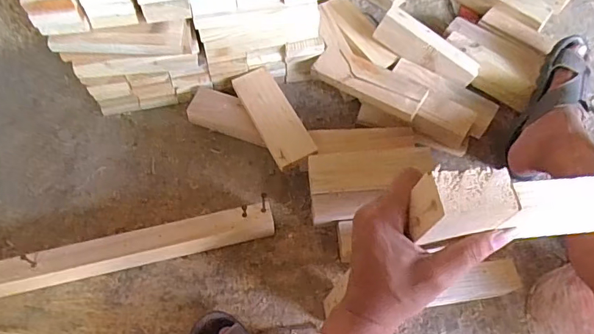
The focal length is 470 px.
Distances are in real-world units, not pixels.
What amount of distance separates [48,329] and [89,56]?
0.413 metres

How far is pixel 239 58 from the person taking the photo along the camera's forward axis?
31.78 inches

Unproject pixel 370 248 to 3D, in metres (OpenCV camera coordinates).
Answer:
(0.056, 0.062, 0.358)

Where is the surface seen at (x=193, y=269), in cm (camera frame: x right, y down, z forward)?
(-16.1, 15.9, 72.6)

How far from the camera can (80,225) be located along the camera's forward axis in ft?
2.519

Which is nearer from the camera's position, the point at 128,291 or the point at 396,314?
the point at 396,314

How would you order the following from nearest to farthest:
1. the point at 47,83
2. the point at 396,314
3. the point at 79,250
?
the point at 396,314 < the point at 79,250 < the point at 47,83

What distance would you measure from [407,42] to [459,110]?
16.0cm

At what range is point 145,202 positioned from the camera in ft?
2.558

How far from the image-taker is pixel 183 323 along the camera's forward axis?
2.267 feet

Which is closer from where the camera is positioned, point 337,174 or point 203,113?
point 337,174

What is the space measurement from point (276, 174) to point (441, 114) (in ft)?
0.967

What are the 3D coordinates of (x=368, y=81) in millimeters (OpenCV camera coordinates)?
(121, -145, 798)

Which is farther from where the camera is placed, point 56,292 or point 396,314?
point 56,292

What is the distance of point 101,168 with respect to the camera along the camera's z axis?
2.647ft

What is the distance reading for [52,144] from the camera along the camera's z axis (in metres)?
0.821

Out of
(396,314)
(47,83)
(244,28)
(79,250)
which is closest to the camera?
(396,314)

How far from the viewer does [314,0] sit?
2.397 ft

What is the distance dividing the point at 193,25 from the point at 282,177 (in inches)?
10.99

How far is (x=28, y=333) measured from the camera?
69.1 cm

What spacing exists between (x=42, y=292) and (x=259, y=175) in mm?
381

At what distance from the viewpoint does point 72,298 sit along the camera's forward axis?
2.349 feet

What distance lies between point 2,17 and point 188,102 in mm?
428
